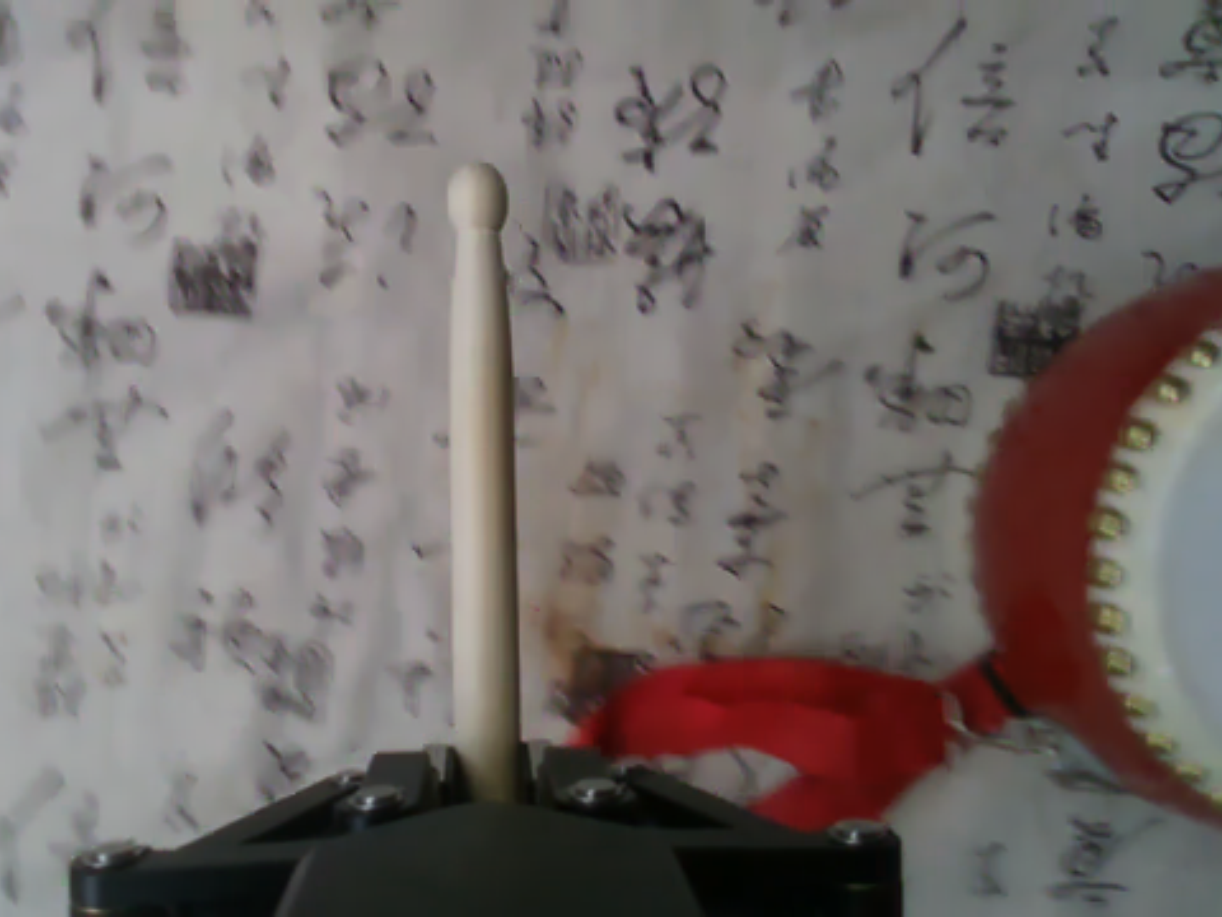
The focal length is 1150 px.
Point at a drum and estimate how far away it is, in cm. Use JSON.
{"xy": [1146, 482], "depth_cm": 31.8}
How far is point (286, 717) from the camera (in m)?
0.436
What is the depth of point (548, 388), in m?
0.432
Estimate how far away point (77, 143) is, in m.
0.434
